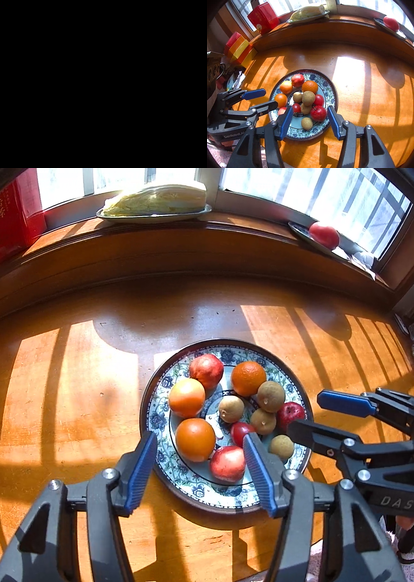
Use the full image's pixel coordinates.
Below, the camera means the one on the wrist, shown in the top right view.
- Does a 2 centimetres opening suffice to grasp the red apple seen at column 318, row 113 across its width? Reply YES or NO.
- NO
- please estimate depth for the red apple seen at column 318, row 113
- 5.4 inches
